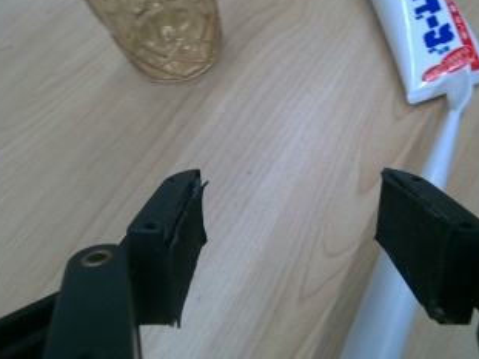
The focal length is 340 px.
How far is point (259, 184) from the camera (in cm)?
20.8
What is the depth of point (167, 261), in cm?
7.2
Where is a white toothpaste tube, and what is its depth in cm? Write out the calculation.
Pixel: (436, 46)
Edges: (392, 48), (465, 21)
Size in the image = sqrt((465 - 392)**2 + (48 - 21)**2) = 78 px
True size ~ 4.7 cm
Distance from the camera = focal length * true size / size in the image = 340 * 4.7 / 78 = 20.5 cm
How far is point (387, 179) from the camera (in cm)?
9.6
